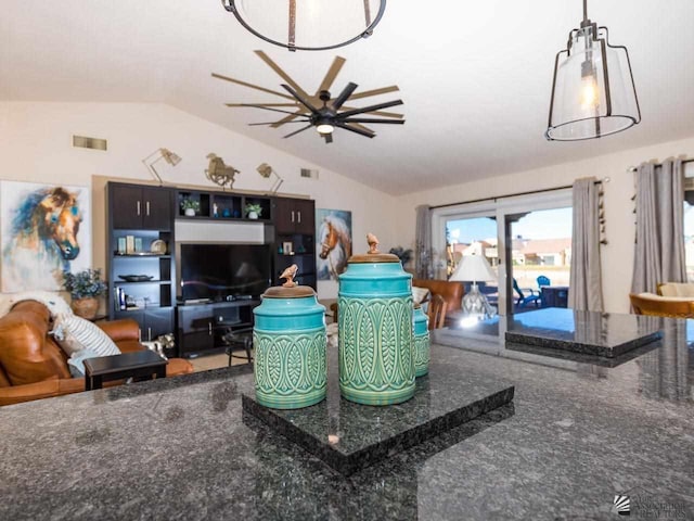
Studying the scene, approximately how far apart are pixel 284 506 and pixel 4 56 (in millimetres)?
4408

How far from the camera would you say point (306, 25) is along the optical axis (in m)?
1.12

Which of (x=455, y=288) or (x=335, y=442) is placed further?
(x=455, y=288)

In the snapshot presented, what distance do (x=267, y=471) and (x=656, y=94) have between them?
430cm

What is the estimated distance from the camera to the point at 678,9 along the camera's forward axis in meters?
2.50

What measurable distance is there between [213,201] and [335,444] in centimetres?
504

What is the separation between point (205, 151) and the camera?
17.6 feet

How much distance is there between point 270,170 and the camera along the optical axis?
5.86 metres

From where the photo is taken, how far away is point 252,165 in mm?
5723

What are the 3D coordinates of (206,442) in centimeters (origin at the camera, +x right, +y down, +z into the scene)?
(-23, 29, 64)

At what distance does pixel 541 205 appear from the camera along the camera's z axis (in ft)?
17.4

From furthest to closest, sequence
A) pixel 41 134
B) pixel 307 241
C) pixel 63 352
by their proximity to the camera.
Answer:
pixel 307 241 > pixel 41 134 > pixel 63 352

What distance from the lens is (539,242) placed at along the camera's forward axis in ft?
17.6

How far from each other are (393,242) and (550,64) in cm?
436

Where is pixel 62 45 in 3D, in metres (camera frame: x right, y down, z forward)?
(-2.35, -1.78, 3.23)

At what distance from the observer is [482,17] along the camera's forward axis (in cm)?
277

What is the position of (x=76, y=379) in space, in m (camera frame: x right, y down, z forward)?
(-1.39, 0.61, 2.01)

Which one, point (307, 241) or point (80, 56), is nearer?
point (80, 56)

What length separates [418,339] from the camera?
2.65ft

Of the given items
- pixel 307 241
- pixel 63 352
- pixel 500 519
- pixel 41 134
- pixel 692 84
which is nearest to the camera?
pixel 500 519

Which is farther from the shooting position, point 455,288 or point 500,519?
point 455,288

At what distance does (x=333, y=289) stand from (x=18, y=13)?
4.83 metres

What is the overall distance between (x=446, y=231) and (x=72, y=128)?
17.5ft
